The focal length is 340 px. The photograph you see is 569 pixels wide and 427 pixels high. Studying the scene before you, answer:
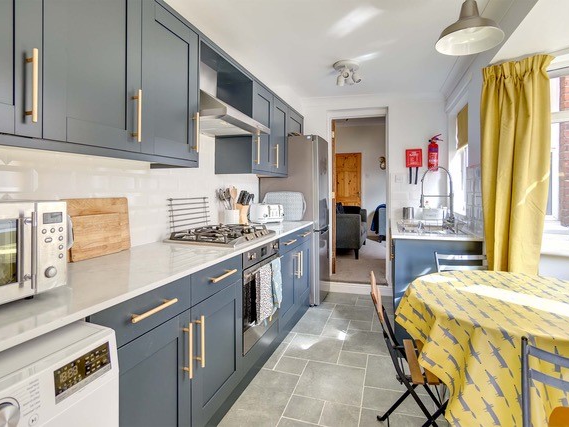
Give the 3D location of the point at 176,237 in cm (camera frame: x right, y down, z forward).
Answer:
(-70, 16, 217)

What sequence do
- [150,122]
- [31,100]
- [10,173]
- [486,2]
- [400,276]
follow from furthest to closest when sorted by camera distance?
[400,276]
[486,2]
[150,122]
[10,173]
[31,100]

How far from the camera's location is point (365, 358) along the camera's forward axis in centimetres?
254

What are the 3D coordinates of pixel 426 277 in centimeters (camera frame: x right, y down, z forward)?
(82, 37, 195)

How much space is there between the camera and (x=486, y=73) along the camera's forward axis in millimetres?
2558

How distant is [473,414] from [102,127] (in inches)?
70.6

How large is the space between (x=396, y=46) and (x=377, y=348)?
8.04ft

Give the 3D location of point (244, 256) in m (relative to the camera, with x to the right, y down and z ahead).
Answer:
(-0.24, 0.26, 2.03)

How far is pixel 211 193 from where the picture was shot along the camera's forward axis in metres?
2.78

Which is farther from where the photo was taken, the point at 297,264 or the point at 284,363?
the point at 297,264

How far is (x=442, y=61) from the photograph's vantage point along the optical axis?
3.10m

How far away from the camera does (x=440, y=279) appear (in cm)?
191

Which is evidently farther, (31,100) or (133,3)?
(133,3)

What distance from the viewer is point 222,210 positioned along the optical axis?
9.61ft

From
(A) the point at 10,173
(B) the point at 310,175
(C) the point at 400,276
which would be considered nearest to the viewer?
(A) the point at 10,173

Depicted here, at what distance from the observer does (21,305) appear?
0.98 metres

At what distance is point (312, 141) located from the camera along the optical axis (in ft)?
12.0

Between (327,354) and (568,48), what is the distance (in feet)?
8.89

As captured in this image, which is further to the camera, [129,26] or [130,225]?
[130,225]

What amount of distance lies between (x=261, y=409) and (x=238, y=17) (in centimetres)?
250

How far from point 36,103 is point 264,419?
5.97 ft

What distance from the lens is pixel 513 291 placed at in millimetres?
1699

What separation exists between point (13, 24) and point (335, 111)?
3756mm
